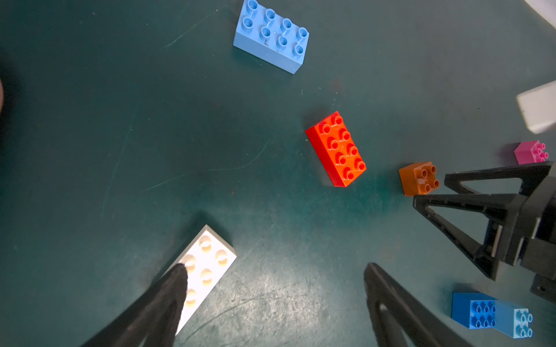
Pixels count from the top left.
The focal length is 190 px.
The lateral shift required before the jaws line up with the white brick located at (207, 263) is 0.05 metres left.
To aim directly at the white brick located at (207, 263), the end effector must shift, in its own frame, down.
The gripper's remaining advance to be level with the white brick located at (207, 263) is 0.03 metres.
